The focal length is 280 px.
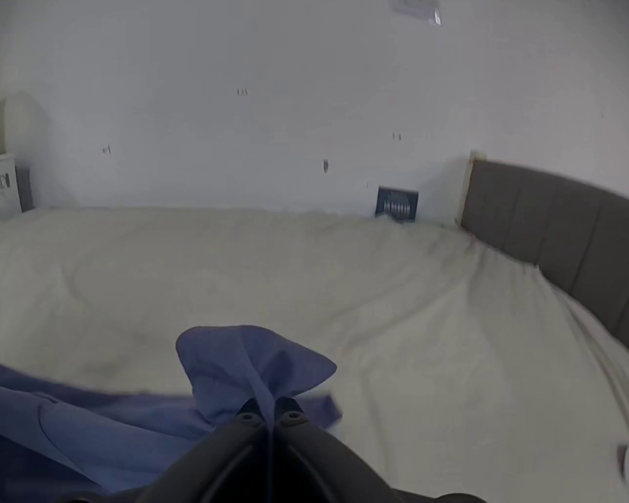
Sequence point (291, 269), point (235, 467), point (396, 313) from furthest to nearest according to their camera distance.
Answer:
point (291, 269) > point (396, 313) > point (235, 467)

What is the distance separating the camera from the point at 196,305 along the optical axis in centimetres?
37.2

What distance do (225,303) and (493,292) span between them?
518 mm

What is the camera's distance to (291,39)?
0.911 meters

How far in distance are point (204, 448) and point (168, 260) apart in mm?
514

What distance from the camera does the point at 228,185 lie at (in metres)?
1.098

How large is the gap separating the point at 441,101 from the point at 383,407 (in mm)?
1199

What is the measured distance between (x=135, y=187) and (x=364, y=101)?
105.2 centimetres

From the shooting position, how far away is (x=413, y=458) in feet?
0.646

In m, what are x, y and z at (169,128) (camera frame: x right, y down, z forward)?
(-0.586, -0.537, 0.999)

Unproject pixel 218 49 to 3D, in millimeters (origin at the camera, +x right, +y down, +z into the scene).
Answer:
(-348, -838, 900)

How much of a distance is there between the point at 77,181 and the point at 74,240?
765mm

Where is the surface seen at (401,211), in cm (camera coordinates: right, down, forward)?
(37.1, -17.6, 115.8)

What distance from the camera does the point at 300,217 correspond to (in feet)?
3.032

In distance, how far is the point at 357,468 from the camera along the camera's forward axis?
0.059 metres

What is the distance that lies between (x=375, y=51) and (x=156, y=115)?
936 mm

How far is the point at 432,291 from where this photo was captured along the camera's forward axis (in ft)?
1.590

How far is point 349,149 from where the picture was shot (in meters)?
1.077

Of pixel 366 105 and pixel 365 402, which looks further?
pixel 366 105

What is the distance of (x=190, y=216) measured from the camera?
83.7 centimetres

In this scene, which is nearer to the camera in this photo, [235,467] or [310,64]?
[235,467]

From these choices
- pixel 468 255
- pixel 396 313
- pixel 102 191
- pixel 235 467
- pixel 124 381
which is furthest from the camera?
pixel 102 191

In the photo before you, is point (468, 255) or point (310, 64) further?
point (310, 64)
